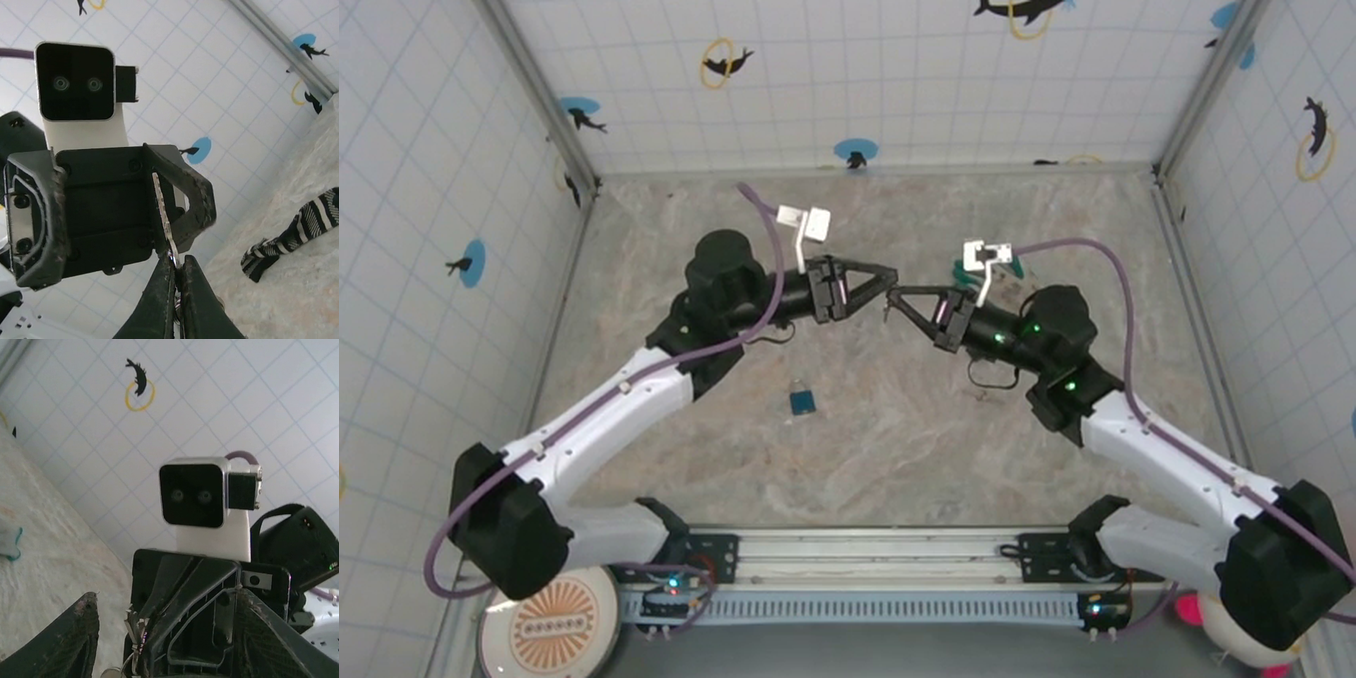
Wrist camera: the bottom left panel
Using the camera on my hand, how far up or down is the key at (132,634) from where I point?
down 0.018 m
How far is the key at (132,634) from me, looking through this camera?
roughly 0.106 m
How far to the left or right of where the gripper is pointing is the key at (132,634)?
left 0.013 m
